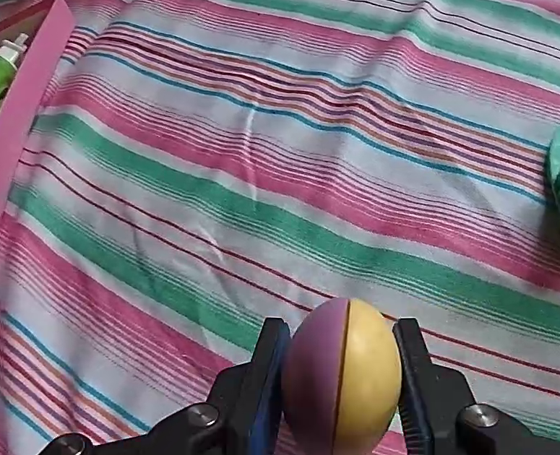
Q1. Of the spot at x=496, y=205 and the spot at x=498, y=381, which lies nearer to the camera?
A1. spot at x=498, y=381

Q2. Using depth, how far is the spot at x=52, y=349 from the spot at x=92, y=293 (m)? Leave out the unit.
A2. 0.031

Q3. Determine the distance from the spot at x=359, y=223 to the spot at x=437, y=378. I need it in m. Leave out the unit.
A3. 0.093

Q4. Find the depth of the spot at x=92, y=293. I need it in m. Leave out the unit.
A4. 0.182

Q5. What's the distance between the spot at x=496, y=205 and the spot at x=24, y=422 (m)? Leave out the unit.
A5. 0.214

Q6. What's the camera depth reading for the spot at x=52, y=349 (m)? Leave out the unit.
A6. 0.168

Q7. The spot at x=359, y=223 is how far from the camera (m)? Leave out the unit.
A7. 0.177

